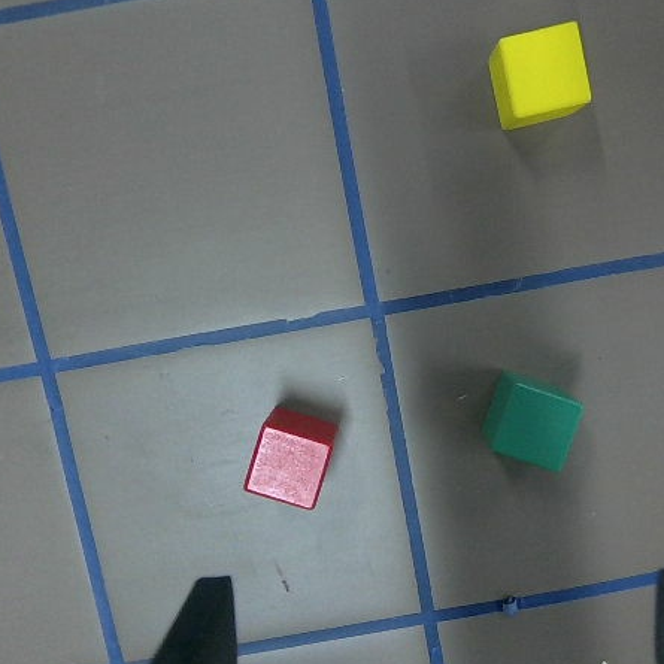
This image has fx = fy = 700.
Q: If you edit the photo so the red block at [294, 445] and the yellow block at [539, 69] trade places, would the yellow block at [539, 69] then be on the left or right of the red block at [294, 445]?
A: Left.
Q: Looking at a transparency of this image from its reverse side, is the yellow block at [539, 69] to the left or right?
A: Left.
